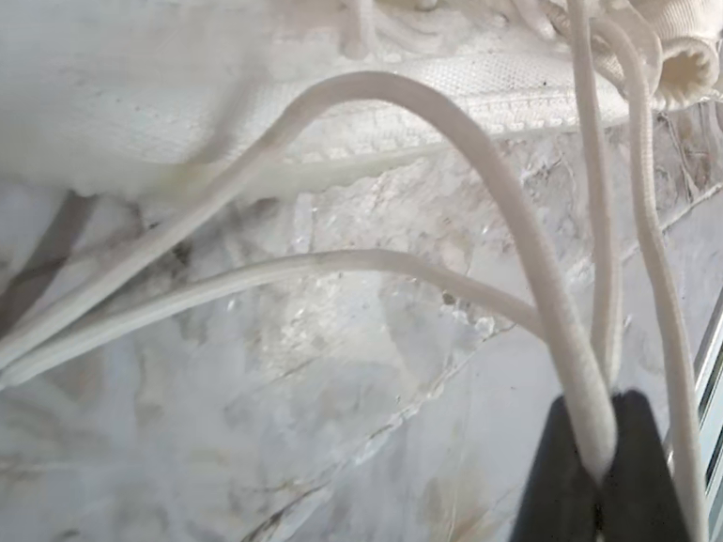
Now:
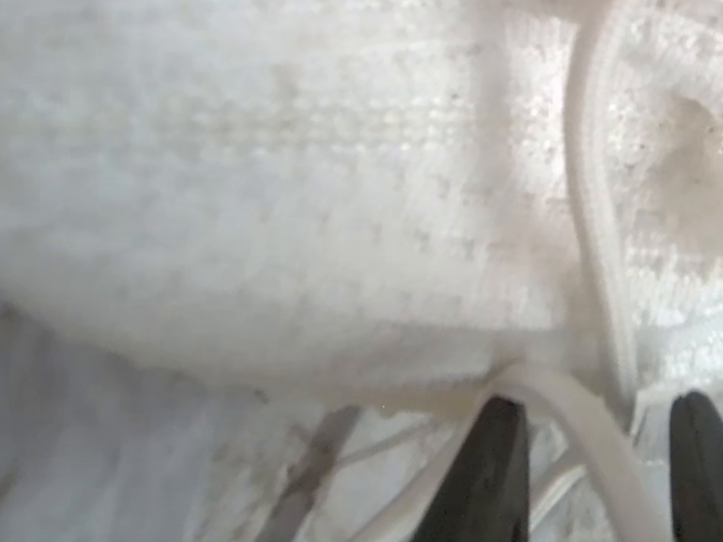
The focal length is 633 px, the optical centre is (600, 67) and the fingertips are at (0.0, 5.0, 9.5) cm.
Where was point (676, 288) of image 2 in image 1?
[283, 49]
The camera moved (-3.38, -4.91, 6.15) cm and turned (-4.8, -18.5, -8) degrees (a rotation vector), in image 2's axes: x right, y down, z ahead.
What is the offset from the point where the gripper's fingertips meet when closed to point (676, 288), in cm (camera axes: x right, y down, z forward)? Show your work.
Same point in image 1: (283, 49)
Lens distortion: small
With the camera's turn undone = (283, 49) rotated by (4.8, 18.5, 8) degrees = (516, -27)
Shift in y = -27 - 288 = -315 px
Pixels from centre = -27 - 67 = -94 px
Depth = (focal length · move down - pixels from centre · move ahead) / shift = (633 · (-4.91) - (-94) · 6.15) / (-315) = (-3108.03 - (-578.1)) / (-315) = -2529.93 / (-315) = 8.0 cm
Right of the camera ≈ 1.0 cm
Down from the camera ≈ 2.6 cm
From the fingertips = (right, down, depth) - fingertips = (1.0, 2.6, 8.0) - (0.0, 5.0, 9.5) = (1.0, -2.4, -1.5) cm
Is that point where the fingertips would close? no
